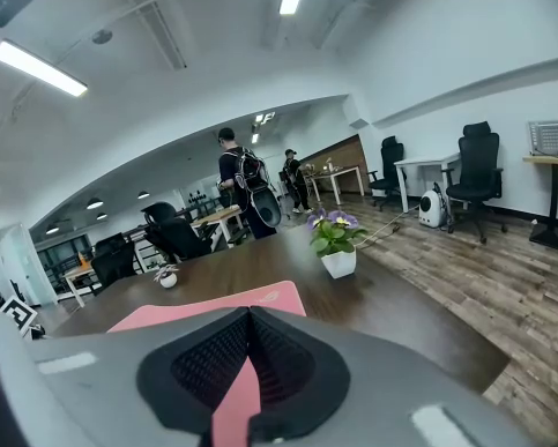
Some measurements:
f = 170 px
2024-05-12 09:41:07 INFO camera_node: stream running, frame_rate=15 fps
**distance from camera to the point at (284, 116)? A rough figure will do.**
5.0 m

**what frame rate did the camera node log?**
the camera node logged a frame rate of 15 fps.

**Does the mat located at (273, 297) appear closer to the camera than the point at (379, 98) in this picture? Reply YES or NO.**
YES

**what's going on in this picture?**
a gripper is over a dark table with a pink mat and a small potted plant, in an office with desks, chairs and people in the background.

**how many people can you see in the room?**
two people

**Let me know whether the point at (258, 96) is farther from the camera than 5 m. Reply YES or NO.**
NO

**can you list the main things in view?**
potted flowers, pink mat, tables, office chairs, people, ceiling lights, gripper

